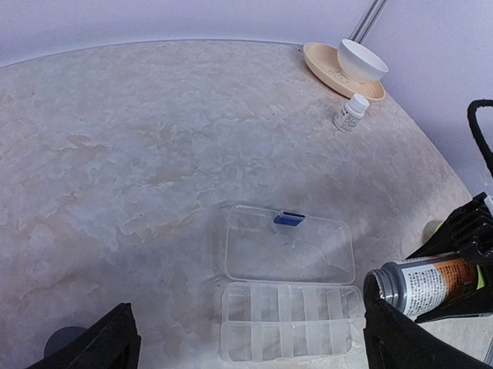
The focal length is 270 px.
<question>If this photo were rotated 180 degrees, would the small white bottle located at x=351, y=113 end up left of centre?</question>
<answer>yes</answer>
<question>Does the grey-necked labelled bottle located at x=422, y=284 miss out on being the more distant of it and the blue latch from the lens?</question>
<answer>yes</answer>
<question>If you swept your gaze across the photo from one side edge to the other, which edge, right or left, should you start from to reach the grey-necked labelled bottle located at x=422, y=284 as late as possible?</question>
<answer>left</answer>
<question>Starting above the blue latch, does the gripper need to move left in the image to reach the grey-necked labelled bottle located at x=422, y=284?</question>
<answer>no</answer>
<question>With pixel rows counted downward from the top edge, which has the larger row number, the small white bottle located at x=351, y=113 or the grey-necked labelled bottle located at x=422, y=284?</question>
<answer>the grey-necked labelled bottle</answer>
